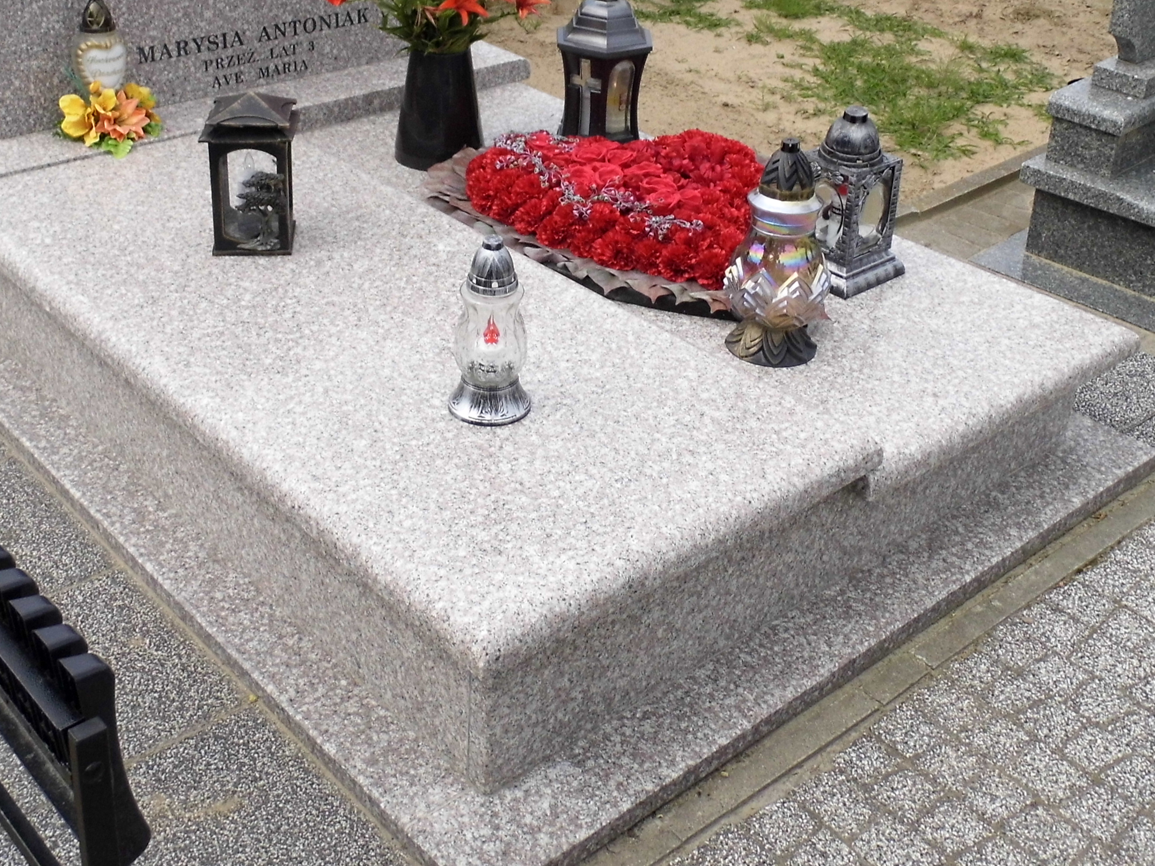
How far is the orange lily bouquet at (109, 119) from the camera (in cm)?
319.2
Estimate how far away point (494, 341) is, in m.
2.087
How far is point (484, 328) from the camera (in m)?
2.087
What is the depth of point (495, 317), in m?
2.087
